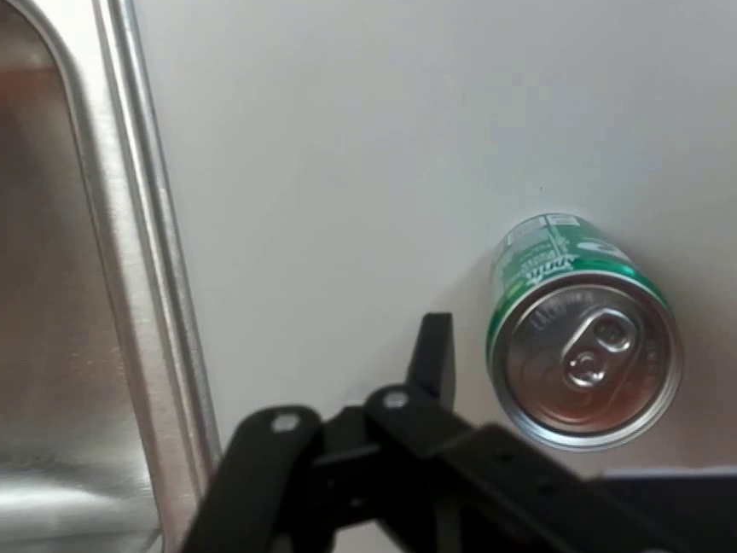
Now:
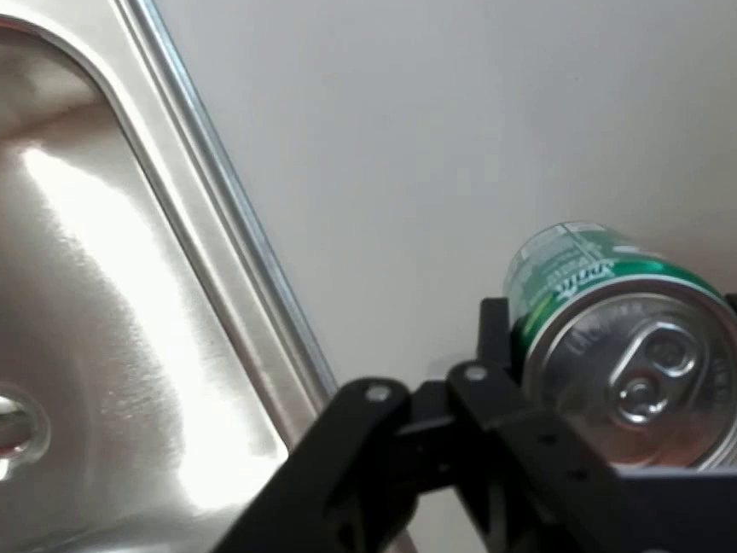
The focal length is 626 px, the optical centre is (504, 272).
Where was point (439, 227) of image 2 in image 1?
[350, 290]
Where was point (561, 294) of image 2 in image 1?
moved
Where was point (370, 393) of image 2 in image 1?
on the gripper
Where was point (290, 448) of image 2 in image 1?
[141, 465]
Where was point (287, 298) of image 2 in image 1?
[176, 316]
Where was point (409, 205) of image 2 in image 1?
[325, 259]
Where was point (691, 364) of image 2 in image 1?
moved
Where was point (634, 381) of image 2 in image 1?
moved
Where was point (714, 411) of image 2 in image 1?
moved
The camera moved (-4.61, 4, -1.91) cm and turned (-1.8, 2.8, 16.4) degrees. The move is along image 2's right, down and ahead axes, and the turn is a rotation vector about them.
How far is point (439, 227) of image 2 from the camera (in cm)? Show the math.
Same point in image 1: (350, 290)
Lens distortion: small
Without the rotation = (350, 290) rotated by (1.8, -2.8, -16.4) degrees = (327, 318)
Parallax in x = 327 - 439 = -112 px
Pixels from centre = 327 - 504 = -177 px
Depth = (focal length * move right - pixels from centre * move ahead) / parallax = (626 * (-4.61) - (-177) * (-1.91)) / (-112) = (-2885.86 - 338.07) / (-112) = -3223.93 / (-112) = 28.8 cm
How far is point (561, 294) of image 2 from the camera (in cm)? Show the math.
Same point in image 1: it moved, so can't triangulate
Estimated depth ~ 14.9 cm
